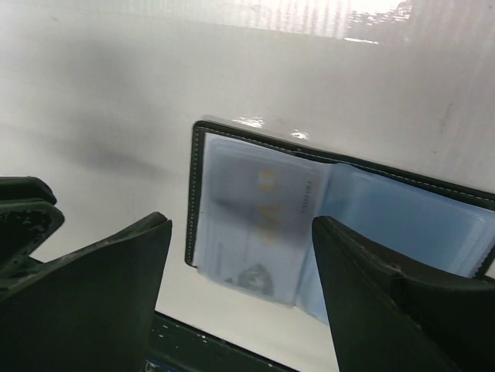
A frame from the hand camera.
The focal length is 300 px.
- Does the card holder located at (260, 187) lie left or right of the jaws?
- Right.
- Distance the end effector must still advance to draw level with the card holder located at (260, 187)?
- 2.2 cm.
